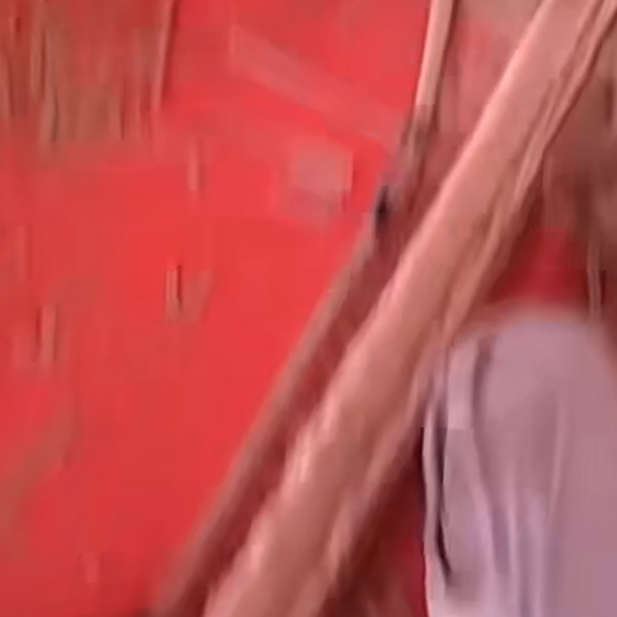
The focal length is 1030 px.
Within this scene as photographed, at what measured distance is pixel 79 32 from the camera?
1.209 m

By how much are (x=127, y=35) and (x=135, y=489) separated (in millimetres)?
511

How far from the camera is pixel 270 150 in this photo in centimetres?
111.1

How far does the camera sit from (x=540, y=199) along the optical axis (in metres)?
1.003

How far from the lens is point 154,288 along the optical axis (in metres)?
1.065

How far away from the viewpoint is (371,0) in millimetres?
1142

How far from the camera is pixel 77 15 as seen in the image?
121.9 centimetres

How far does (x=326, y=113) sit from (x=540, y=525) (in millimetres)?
683

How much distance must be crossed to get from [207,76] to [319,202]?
207 millimetres

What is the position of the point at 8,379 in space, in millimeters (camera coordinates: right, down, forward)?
(-291, 68, 1059)

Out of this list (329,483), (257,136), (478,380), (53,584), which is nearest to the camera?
(329,483)

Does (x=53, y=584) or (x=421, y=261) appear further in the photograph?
(x=53, y=584)

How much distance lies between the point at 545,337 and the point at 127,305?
2.030 ft

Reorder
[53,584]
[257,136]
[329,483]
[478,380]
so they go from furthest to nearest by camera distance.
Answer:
[257,136], [53,584], [478,380], [329,483]

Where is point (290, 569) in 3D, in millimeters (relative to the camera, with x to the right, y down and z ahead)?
(-5, 86, 347)

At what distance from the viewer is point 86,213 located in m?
1.121

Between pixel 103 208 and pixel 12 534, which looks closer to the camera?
pixel 12 534

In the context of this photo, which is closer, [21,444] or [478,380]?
[478,380]

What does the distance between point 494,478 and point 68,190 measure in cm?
72.4

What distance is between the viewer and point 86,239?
1105 mm

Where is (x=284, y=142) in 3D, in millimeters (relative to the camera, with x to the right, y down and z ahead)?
(-25, -178, 1113)

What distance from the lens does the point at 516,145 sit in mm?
392

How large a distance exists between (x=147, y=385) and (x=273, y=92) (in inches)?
13.59
